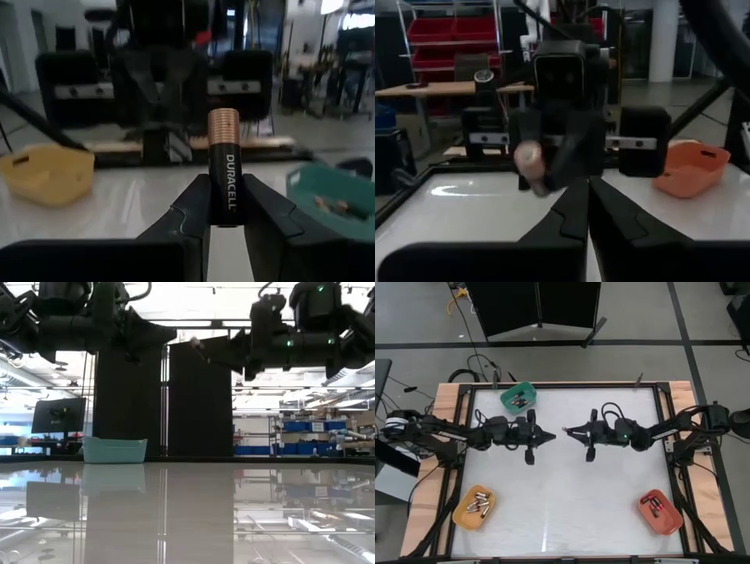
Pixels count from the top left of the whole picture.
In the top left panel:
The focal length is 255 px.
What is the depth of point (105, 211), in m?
0.416
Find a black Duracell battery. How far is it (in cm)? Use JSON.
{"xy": [222, 176], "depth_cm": 10.0}
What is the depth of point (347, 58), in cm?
399.6
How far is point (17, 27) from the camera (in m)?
4.838
